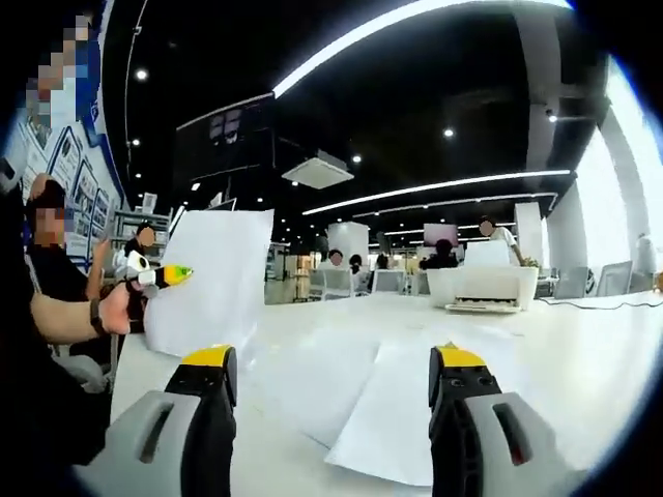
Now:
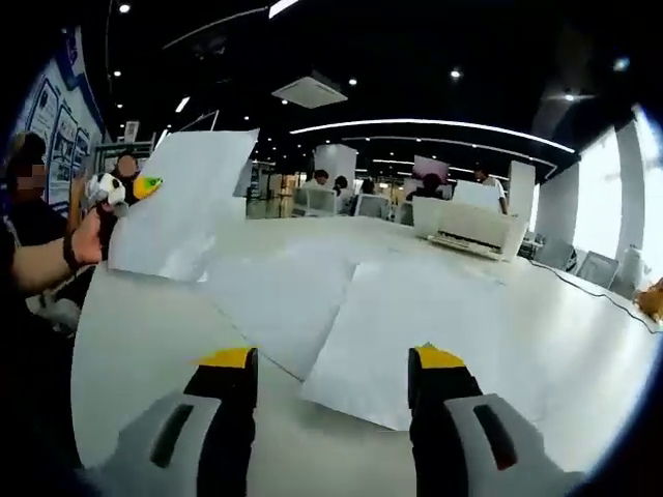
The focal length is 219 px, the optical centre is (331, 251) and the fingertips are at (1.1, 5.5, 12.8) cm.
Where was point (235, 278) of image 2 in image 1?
[269, 365]
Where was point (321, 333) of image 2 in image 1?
[348, 410]
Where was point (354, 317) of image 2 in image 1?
[379, 394]
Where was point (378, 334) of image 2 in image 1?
[401, 407]
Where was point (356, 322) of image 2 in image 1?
[381, 397]
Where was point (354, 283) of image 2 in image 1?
[378, 363]
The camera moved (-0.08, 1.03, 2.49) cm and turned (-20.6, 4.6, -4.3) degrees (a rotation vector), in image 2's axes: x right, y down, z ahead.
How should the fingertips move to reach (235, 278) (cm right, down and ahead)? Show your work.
Same point in image 1: (269, 365)
Lens distortion: too large to triangulate
Depth by eye ≈ 25.5 cm
Right of the camera ≈ -12.1 cm
Down from the camera ≈ 3.3 cm
Offset = (right, down, depth) - fingertips = (-12.1, 3.3, 25.5) - (1.1, 5.5, 12.8) = (-13.2, -2.2, 12.7) cm
Between the fingers? no
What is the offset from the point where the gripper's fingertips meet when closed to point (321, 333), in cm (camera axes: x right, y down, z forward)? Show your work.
Same point in image 1: (348, 410)
Lens distortion: too large to triangulate
Depth by eye ≈ 17.3 cm
Right of the camera ≈ -0.9 cm
Down from the camera ≈ 6.8 cm
Offset = (right, down, depth) - fingertips = (-0.9, 6.8, 17.3) - (1.1, 5.5, 12.8) = (-2.0, 1.3, 4.5) cm
Between the fingers? no
